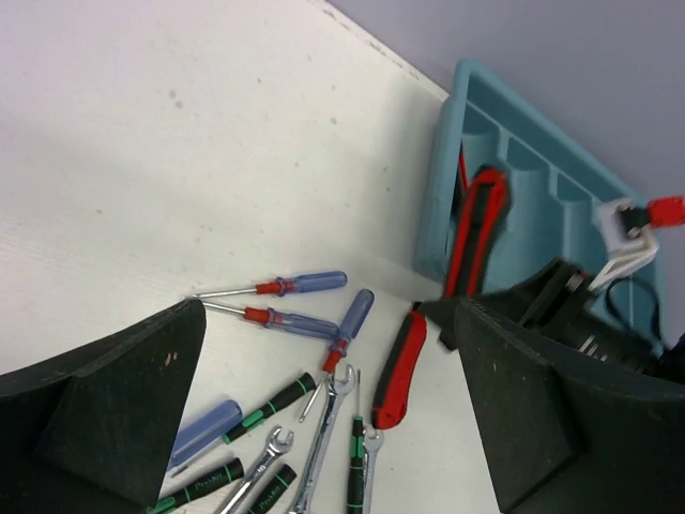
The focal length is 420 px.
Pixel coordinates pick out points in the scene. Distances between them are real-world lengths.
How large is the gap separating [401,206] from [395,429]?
10.66 inches

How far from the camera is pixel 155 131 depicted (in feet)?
1.28

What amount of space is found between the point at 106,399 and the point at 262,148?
390 millimetres

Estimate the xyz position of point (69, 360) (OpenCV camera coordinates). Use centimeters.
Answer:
(-6.0, 2.1, 9.0)

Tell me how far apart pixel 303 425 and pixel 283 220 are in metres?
0.21

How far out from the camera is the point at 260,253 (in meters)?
0.42

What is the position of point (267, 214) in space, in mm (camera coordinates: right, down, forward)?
(-81, -50, 436)

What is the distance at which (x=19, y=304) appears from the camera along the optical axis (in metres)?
0.31

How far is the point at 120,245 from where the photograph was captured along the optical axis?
35.7 centimetres

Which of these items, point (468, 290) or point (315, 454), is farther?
point (315, 454)

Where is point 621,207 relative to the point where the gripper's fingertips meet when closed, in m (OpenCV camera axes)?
(0.198, -0.055, 0.138)

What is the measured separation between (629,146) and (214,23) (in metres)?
0.63

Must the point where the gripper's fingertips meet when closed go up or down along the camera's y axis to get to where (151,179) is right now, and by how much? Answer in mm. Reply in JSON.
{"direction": "up", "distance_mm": 93}

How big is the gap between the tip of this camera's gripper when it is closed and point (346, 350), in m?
0.30

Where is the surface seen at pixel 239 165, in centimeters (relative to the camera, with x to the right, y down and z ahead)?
(-10.9, -10.0, 42.9)

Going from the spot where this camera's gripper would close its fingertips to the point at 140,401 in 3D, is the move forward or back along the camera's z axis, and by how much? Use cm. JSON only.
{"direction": "back", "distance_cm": 4.6}

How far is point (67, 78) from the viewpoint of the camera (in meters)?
0.36

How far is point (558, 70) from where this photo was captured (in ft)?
1.84

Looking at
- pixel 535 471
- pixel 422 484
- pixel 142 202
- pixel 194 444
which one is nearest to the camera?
pixel 535 471

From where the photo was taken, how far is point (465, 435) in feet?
1.72

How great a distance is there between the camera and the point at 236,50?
17.75 inches

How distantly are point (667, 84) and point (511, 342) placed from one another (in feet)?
2.09

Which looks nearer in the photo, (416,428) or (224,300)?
(224,300)

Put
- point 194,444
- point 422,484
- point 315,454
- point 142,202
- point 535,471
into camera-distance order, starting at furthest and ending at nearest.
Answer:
point 422,484
point 315,454
point 142,202
point 194,444
point 535,471

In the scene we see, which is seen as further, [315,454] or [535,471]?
[315,454]

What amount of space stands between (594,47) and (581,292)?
0.41m

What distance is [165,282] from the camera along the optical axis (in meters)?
0.37
